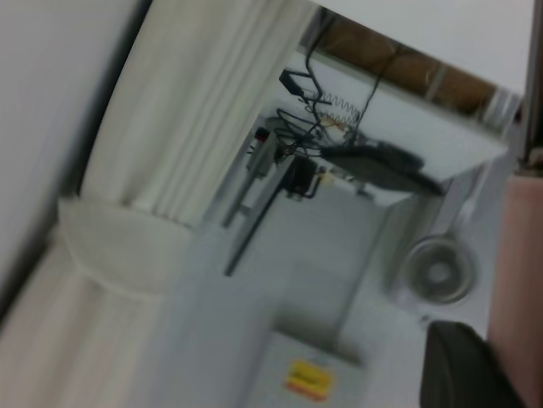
Question: For this image, determine the depth of the pink spoon at pixel (526,287). Write numbers in words.
Answer: Twelve centimetres

Question: How far is pixel (302,227) from where the picture was taken? Write numbers in words.
Answer: Two hundred fifty-one centimetres

Question: Please report the distance between the lens and pixel (247,208). Write numbers in words.
Answer: One hundred sixty-nine centimetres

Question: Judging from the image, how far is pixel (325,242) from pixel (261,175)? Write numbers in words.
Answer: Seventy-nine centimetres

Question: Q: distance between pixel (371,134) and the pink spoon at pixel (526,287)? Write numbers in words.
Answer: One hundred twenty-five centimetres

Question: What is the depth value of pixel (325,242)? Write numbers in words.
Answer: Two hundred fifty-one centimetres

Question: Between pixel (371,134) and pixel (261,175), which is nearer the lens?
Answer: Pixel (371,134)

Question: How far is pixel (319,110) from pixel (302,227)? Write numbers in words.
Answer: One hundred twenty-two centimetres

